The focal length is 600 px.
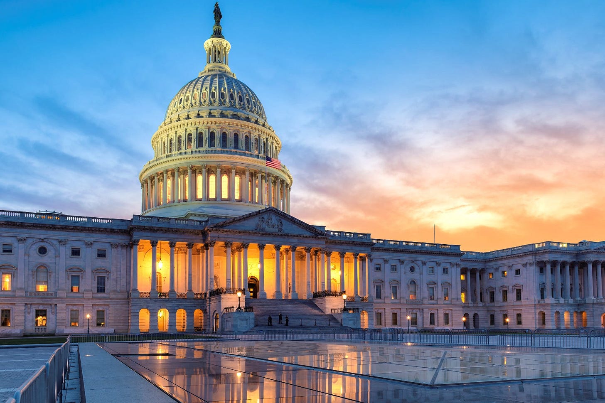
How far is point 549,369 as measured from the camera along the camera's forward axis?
17.5 metres

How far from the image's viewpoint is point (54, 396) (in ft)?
40.7

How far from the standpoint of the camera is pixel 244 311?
67.9 meters

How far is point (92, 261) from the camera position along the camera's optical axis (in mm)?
77562

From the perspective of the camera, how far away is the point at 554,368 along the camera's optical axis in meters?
17.8

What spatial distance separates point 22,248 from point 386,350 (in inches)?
2386

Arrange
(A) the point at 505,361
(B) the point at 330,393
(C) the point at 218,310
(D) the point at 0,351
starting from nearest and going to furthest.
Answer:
1. (B) the point at 330,393
2. (A) the point at 505,361
3. (D) the point at 0,351
4. (C) the point at 218,310

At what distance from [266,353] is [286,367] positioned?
262 inches

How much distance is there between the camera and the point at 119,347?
1288 inches

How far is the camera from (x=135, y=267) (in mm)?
77125

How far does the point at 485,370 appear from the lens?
17.0m

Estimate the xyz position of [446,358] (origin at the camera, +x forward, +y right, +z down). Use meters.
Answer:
(21.53, 5.20, 5.65)

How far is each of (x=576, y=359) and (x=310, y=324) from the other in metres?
51.1

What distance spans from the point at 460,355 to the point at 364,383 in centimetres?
980

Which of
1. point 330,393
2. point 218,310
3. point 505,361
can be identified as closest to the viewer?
point 330,393

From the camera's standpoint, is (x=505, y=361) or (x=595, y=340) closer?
(x=505, y=361)

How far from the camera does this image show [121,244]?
7931 centimetres

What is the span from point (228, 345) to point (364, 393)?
23.4 meters

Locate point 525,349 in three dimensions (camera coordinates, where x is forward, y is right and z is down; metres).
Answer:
(29.36, 10.97, 7.27)

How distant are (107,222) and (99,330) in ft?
46.5

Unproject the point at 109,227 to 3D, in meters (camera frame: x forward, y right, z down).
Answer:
(78.88, -25.51, 3.48)

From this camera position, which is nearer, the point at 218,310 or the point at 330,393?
the point at 330,393

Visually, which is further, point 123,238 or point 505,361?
point 123,238
